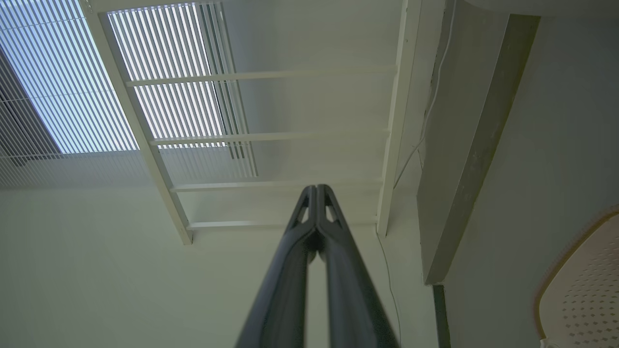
Find the depth of the point at [412, 316].
(a) 51.5in
(b) 72.1in
(c) 36.8in
Answer: c
Find the depth of the point at [153, 225].
(a) 23.9in
(b) 13.1in
(c) 43.8in
(d) 7.2in
Answer: c
Find the depth of the point at [60, 302].
(a) 57.0in
(b) 81.4in
(c) 27.9in
(d) 39.9in
Answer: d
